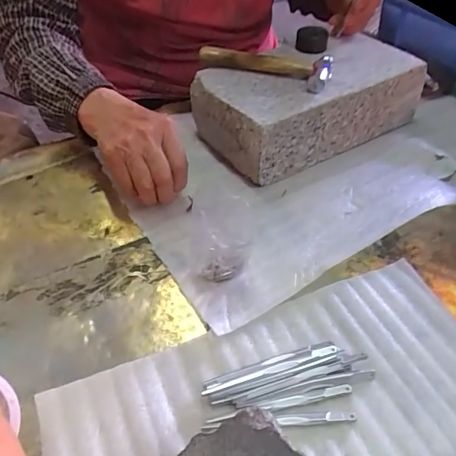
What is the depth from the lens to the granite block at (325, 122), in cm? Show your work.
Edges: (195, 126), (426, 71)
Physical size across the line of sight ≈ 28.2 cm
Size in the image = √((426 − 195)² + (126 − 71)²) = 237 px
Focal length ≈ 430 px
Distance = focal length × physical size / size in the image = 430 × 28.2 / 237 = 51.2 cm
